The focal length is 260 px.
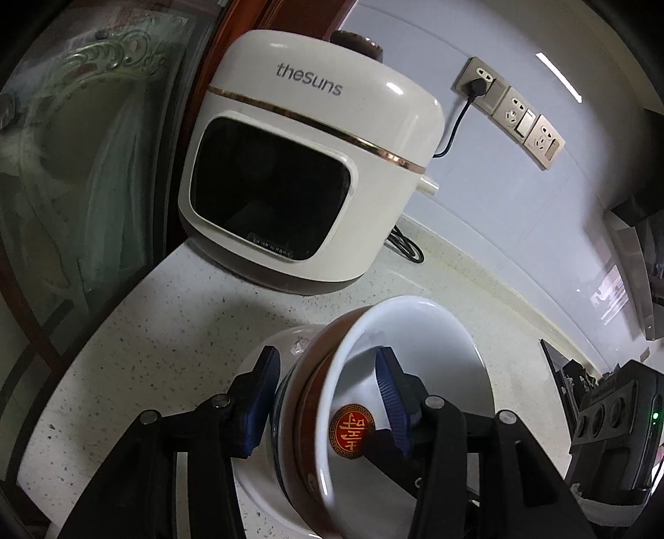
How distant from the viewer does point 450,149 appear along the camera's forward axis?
14.76 inches

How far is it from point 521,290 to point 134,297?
2.415 ft

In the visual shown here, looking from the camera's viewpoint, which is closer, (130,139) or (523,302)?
(130,139)

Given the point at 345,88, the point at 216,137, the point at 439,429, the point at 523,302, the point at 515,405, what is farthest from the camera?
the point at 523,302

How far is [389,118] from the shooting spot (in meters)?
0.132

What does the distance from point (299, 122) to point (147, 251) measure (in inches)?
18.58

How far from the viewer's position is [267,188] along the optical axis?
15.4 centimetres

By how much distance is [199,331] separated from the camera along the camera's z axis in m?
0.181

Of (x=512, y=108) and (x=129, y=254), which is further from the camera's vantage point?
(x=129, y=254)

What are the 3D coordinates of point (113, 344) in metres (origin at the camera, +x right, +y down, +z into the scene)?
(-0.158, 0.046, 0.135)

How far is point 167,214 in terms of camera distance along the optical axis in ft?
1.197

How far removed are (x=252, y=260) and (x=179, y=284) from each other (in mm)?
75

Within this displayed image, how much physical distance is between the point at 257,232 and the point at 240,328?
8.1 centimetres

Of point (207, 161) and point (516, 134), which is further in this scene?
point (516, 134)

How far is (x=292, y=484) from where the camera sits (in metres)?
0.067

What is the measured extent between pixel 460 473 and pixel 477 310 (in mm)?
453

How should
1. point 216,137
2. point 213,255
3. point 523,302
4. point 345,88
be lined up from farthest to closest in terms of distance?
point 523,302 > point 213,255 > point 216,137 > point 345,88

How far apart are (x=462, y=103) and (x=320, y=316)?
1.393 ft

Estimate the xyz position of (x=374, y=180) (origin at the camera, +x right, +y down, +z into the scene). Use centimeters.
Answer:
(3.1, -6.8, 16.0)

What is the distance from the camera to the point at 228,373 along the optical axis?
16.9cm

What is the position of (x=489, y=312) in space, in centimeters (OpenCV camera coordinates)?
(32.5, 6.2, 44.0)

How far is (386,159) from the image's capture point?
0.500 feet

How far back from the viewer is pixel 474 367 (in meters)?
0.133
